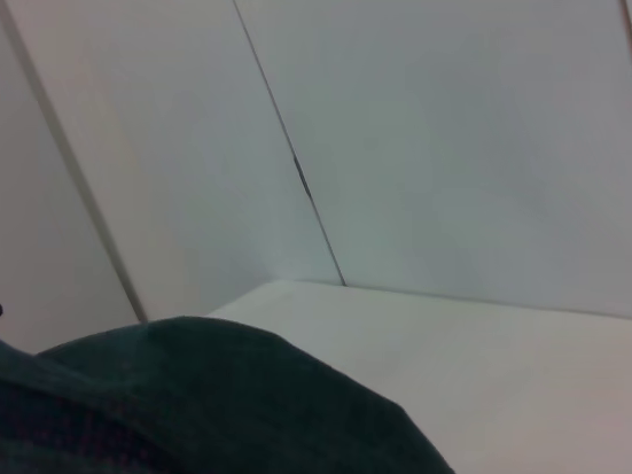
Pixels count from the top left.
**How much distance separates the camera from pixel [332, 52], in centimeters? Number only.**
59.0

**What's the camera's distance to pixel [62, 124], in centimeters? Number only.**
128.1

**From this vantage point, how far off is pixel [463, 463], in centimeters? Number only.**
42.9

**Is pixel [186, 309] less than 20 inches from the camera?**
No.

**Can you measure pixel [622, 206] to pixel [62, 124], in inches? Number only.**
42.3

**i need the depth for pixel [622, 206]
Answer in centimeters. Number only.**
45.1

